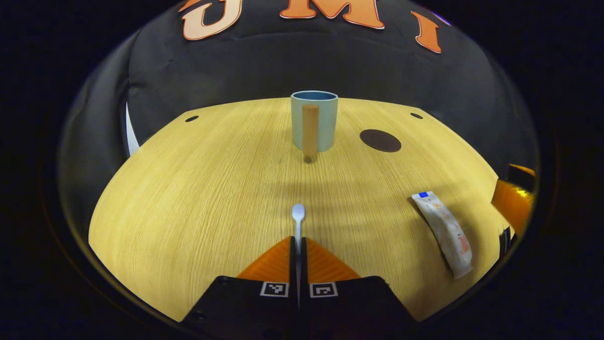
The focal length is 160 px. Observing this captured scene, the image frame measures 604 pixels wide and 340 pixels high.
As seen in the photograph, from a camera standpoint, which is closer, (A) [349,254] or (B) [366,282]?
(B) [366,282]

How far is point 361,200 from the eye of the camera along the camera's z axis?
203 mm

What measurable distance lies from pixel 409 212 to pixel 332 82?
55.9cm

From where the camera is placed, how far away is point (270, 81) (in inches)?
20.28

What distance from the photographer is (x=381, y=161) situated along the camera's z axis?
0.27 meters

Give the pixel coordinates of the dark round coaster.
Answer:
[380,141]

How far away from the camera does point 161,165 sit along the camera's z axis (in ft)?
0.88

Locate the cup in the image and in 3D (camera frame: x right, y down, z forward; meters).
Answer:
[314,119], at (0.018, -0.077, 0.205)

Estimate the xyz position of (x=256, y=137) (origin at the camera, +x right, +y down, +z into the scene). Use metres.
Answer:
(-0.102, -0.082, 0.338)

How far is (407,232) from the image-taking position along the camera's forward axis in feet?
0.52

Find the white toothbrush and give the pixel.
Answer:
[298,214]

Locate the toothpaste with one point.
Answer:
(443,231)

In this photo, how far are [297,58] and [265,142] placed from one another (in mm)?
411

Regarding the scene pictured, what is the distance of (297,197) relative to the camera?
211mm

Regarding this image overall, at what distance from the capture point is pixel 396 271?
4.70 inches

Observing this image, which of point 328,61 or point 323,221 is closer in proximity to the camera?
point 323,221

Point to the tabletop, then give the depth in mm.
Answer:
[203, 187], 222 mm

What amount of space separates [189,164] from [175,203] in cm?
11.2

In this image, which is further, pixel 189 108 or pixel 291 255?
pixel 189 108

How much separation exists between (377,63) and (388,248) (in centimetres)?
65.6

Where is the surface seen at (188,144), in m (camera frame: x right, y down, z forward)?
(-0.296, -0.078, 0.334)

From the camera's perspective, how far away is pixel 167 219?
16.6 cm
